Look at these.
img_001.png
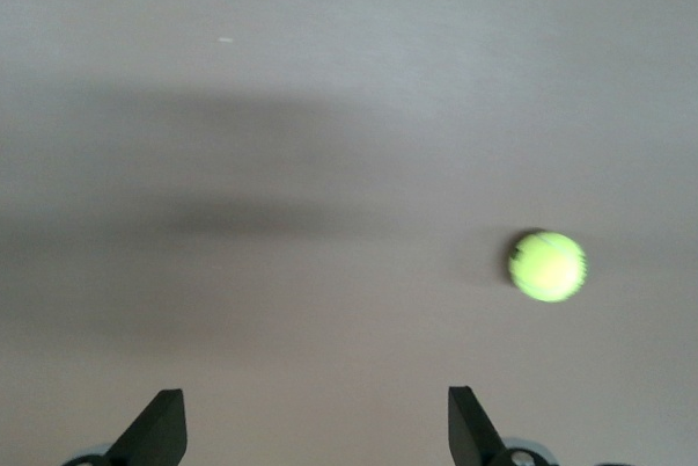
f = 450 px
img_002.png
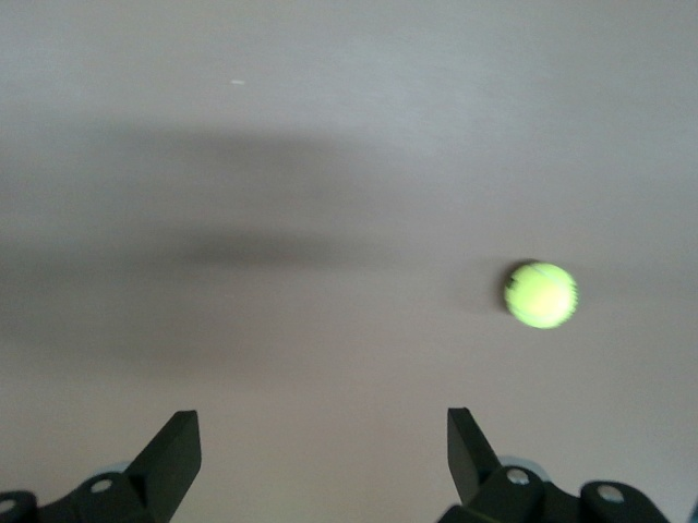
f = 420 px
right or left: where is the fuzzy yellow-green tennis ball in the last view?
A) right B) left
A

